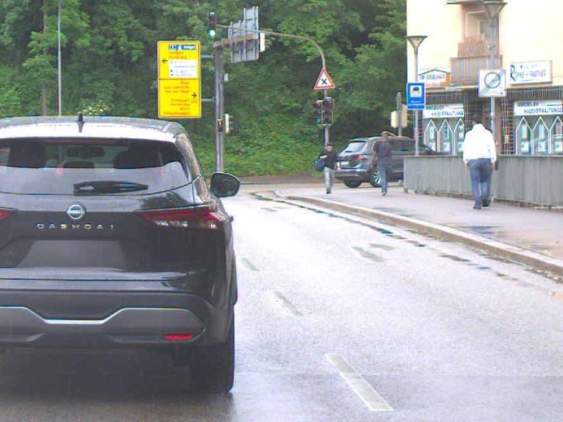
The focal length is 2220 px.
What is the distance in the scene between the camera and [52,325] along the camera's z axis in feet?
38.7

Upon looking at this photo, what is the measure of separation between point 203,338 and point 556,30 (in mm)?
59942

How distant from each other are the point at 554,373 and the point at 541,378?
521 millimetres

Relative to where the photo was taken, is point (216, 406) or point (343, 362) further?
point (343, 362)

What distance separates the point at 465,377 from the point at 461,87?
207 ft

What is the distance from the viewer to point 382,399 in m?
12.7

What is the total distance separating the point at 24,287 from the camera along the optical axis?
11794 millimetres

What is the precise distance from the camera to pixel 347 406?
12539mm

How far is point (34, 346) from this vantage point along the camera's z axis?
1179cm

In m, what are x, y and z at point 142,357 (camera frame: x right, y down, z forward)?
(-0.74, 0.77, 11.75)

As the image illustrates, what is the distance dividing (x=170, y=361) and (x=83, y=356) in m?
0.79

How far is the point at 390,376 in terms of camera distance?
45.8 ft

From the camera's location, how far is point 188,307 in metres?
11.8

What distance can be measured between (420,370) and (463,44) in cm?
6264

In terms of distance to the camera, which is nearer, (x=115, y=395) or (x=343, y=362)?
(x=115, y=395)

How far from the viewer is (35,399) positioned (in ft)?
39.6

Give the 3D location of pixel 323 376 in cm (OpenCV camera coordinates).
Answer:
(26, 102, 1384)

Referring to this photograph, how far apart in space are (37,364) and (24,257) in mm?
579

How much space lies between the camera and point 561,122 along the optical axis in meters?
70.9

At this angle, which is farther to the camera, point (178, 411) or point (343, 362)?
point (343, 362)

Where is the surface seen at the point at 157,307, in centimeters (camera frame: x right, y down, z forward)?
(-66, 51, 1180)
